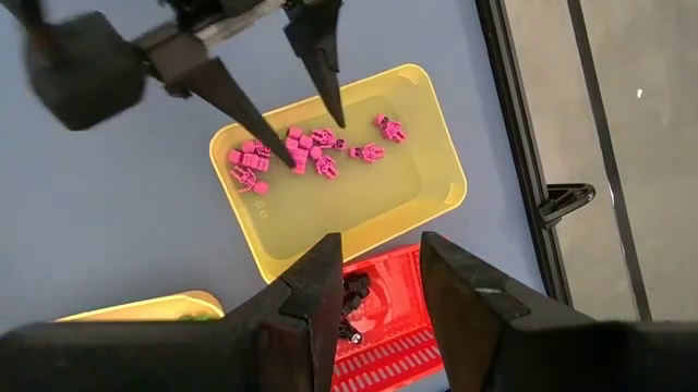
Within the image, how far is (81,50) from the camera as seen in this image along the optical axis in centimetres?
14.6

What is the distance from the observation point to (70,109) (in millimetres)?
146

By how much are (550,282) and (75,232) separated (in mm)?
469

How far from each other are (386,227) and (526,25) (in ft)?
4.83

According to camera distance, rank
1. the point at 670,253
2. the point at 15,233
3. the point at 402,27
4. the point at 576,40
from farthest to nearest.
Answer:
the point at 670,253 → the point at 576,40 → the point at 402,27 → the point at 15,233

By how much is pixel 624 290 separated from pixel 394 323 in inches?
70.08

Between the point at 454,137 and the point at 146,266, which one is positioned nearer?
the point at 146,266

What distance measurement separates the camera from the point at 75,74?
14.4cm

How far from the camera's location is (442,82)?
37.4cm

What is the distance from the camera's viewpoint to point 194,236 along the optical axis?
11.89 inches

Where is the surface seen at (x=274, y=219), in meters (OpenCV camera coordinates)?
(-0.066, 0.022, 0.321)

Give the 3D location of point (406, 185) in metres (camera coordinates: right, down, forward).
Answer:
(0.059, -0.009, 0.359)

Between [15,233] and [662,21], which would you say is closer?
[15,233]

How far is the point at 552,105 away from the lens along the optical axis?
149.8 centimetres

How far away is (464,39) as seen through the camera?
382 mm

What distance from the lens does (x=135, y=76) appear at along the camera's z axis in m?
0.15

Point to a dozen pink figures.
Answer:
(300, 152)

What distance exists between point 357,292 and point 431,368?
0.09 meters
